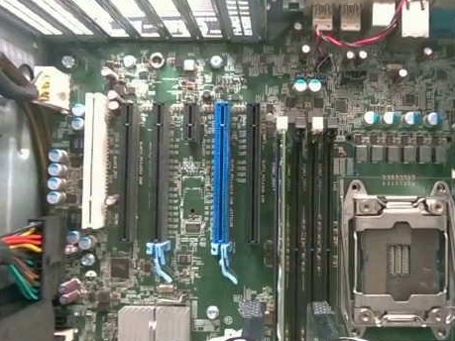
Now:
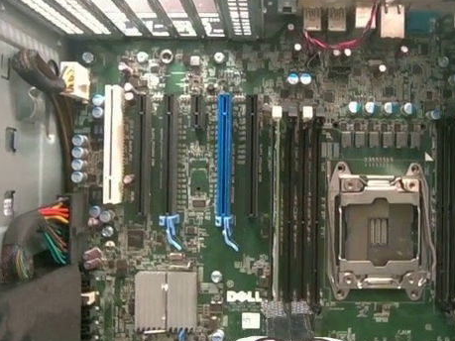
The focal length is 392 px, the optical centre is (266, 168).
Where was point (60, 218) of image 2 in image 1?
[31, 246]
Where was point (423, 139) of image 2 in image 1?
[450, 154]
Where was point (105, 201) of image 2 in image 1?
[84, 226]
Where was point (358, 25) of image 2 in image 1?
[375, 23]
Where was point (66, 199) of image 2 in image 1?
[39, 224]
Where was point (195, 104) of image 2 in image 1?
[189, 114]
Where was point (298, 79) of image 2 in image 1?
[307, 86]
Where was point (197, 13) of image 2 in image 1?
[191, 11]
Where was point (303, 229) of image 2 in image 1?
[313, 257]
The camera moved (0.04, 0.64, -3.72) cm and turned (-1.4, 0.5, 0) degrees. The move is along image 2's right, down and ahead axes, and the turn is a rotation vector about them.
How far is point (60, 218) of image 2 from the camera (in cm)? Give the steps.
In image 1: (31, 246)
Lens distortion: small
With the camera's turn undone = (31, 246) rotated by (1.4, -0.5, 0) degrees = (27, 236)
Disparity in x = 27 − 60 = -33 px
Pixels from centre = 27 − 266 = -239 px
Depth = (focal length × move right − pixels from centre × move ahead) / disparity = (392 × 0.04 − (-239) × (-3.72)) / (-33) = (15.68 − 889.08) / (-33) = -873.4 / (-33) = 26.5 cm
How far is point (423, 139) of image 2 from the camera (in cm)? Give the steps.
In image 1: (450, 154)
Lens distortion: small
With the camera's turn undone = (450, 154) rotated by (1.4, -0.5, 0) degrees = (446, 144)
Disparity in x = 446 − 423 = 23 px
Pixels from centre = 446 − 266 = 180 px
Depth = (focal length × move right − pixels from centre × move ahead) / disparity = (392 × 0.04 − 180 × (-3.72)) / 23 = (15.68 − (-669.6)) / 23 = 685.28 / 23 = 29.8 cm
